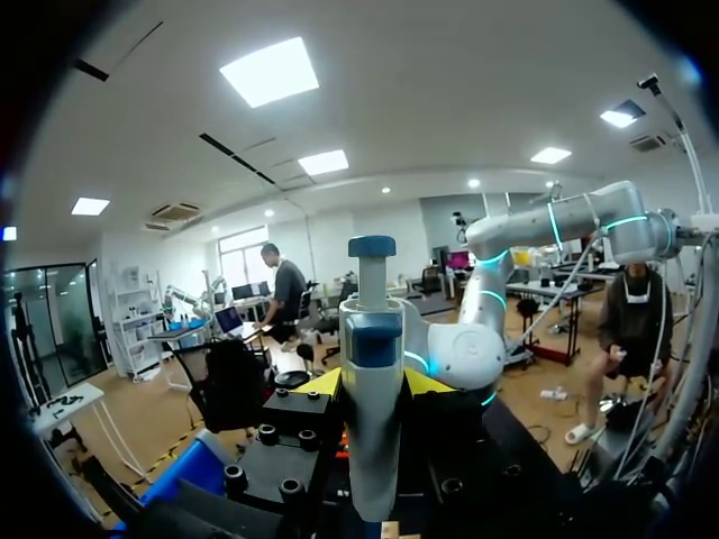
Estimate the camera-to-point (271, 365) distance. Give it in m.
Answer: About 2.7 m.
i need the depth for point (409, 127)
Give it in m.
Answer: It's about 2.3 m away.
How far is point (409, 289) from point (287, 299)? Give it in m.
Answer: Looks like 2.1 m.
